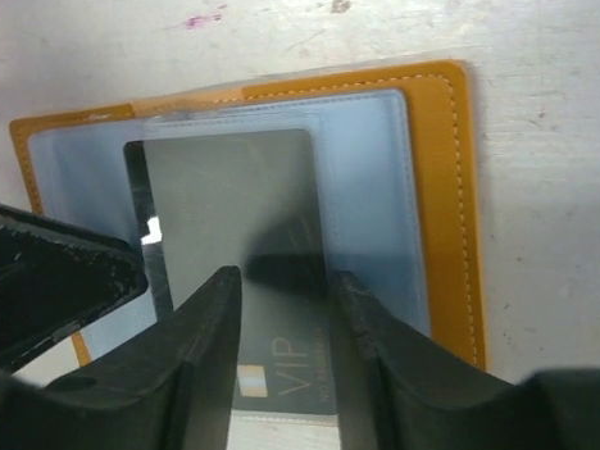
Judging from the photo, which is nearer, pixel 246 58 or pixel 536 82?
pixel 536 82

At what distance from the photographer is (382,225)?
0.147 metres

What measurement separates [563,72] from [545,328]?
6.1 cm

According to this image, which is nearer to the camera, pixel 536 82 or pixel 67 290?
pixel 536 82

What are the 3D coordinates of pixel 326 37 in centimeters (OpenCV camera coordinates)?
(0.7, -4.7, 13.7)

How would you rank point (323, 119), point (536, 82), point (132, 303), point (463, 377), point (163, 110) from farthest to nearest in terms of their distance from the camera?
point (132, 303)
point (163, 110)
point (323, 119)
point (536, 82)
point (463, 377)

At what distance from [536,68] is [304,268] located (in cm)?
7.9

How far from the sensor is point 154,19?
0.519ft

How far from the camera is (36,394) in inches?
1.45

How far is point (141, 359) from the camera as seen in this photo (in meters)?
0.084

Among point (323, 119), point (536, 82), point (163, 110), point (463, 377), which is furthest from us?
point (163, 110)

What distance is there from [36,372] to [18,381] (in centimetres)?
24.6

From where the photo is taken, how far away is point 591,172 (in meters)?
0.121

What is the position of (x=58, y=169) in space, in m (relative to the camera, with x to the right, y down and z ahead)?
(-0.086, -0.020, 0.197)

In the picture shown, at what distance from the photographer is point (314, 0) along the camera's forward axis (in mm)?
136

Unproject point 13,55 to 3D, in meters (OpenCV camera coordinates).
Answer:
(-0.100, -0.059, 0.190)

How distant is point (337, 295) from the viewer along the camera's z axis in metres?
0.122

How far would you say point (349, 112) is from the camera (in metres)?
0.141

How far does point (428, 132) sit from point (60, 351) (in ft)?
0.602

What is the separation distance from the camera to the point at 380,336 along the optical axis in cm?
9.6

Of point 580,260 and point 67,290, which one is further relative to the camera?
point 67,290

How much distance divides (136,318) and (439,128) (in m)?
0.124

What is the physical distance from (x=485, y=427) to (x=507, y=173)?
99 mm
